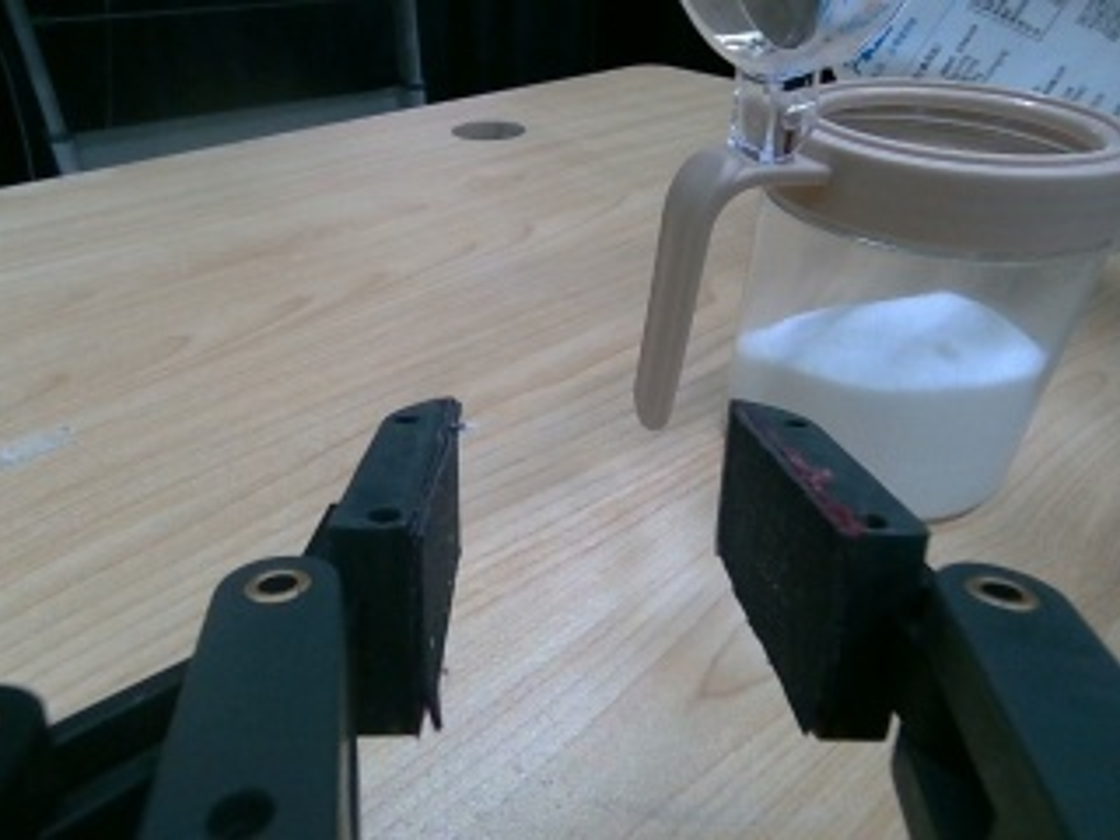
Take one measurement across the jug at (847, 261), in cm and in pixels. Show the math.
Real size ≈ 9.6 cm
Opposite edges: (665, 201), (1067, 333)
Size in the image = √((1067 − 665)² + (333 − 201)²) = 423 px
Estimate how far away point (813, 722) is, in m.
0.077
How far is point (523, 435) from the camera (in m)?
0.232
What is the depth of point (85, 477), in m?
0.217
